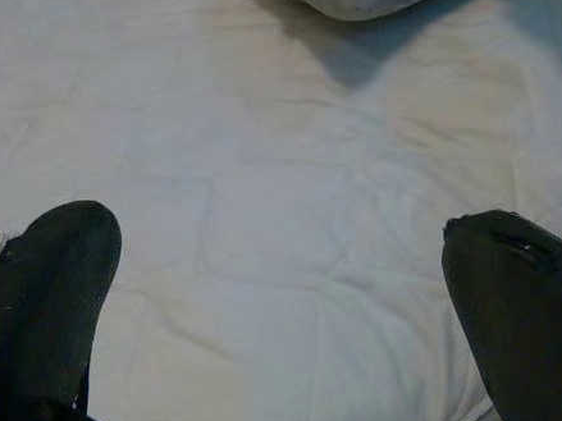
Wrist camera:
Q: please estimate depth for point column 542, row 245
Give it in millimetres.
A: 83 mm
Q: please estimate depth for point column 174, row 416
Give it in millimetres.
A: 319 mm
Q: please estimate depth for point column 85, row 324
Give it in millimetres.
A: 83 mm
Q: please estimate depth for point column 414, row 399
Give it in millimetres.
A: 342 mm
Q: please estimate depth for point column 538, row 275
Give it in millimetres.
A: 78 mm
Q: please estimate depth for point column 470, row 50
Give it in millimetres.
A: 473 mm
